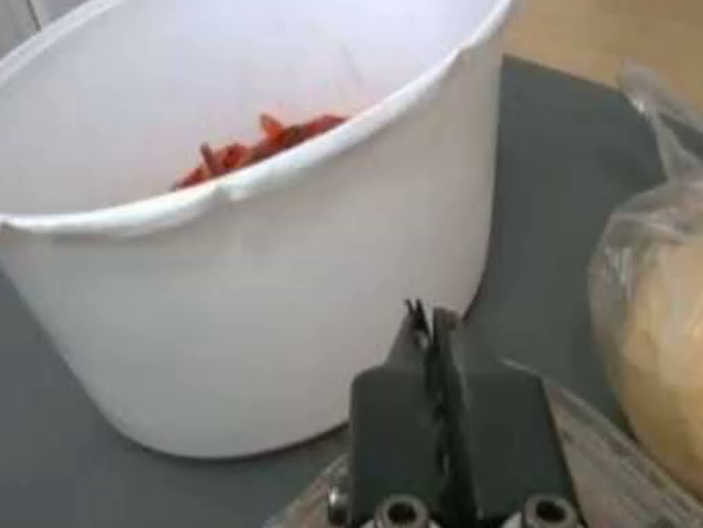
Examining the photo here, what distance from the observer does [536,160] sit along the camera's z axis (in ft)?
1.118

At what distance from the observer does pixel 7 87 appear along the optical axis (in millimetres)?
312

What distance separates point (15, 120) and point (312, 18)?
0.149 metres

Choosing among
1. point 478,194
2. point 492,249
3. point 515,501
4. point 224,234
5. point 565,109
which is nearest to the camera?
point 515,501

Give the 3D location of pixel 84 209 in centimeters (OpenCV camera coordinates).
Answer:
(-12.9, -1.9, 33.3)

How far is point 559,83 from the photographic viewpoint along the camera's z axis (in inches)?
15.36

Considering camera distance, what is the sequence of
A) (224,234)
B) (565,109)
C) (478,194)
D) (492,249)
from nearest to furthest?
(224,234) < (478,194) < (492,249) < (565,109)

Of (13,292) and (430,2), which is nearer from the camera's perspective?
(430,2)

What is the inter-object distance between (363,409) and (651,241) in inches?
4.76

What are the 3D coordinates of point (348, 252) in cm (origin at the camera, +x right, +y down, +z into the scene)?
(-0.1, -0.2, 20.5)

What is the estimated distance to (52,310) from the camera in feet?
0.711

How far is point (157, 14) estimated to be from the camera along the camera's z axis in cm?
36.3

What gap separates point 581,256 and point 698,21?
0.204m

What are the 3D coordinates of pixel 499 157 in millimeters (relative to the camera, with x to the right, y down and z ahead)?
(77, -41, 351)

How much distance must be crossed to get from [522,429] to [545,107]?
287 millimetres

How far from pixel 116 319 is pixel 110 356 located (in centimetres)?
1.9

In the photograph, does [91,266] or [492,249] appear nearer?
[91,266]

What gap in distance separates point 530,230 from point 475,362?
188 millimetres

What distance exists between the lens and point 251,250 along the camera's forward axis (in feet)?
0.621

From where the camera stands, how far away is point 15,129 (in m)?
0.308

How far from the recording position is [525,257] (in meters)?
0.290

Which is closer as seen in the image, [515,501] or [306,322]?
[515,501]

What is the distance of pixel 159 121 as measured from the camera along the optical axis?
1.215ft
